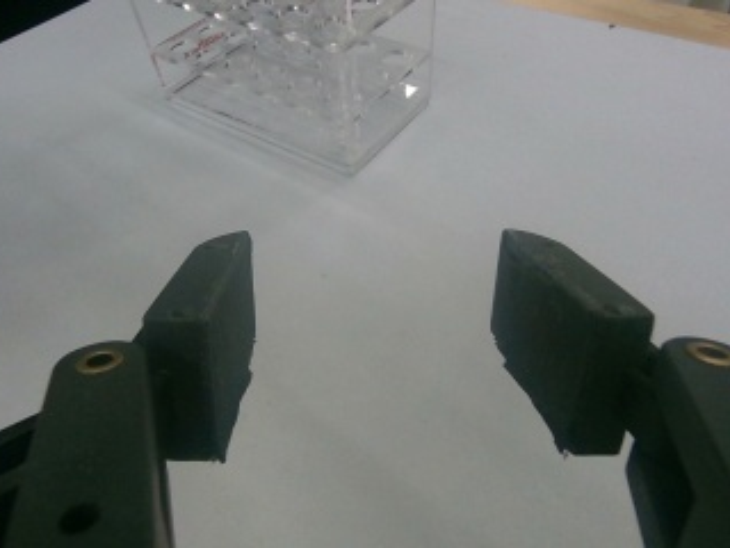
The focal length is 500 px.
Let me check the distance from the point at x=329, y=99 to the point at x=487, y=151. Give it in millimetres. 91
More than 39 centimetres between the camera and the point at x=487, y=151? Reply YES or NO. NO
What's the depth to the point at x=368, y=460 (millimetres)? 171
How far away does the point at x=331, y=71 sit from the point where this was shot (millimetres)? 225
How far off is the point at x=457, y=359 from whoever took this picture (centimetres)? 19.4
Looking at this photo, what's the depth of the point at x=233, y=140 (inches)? 11.4
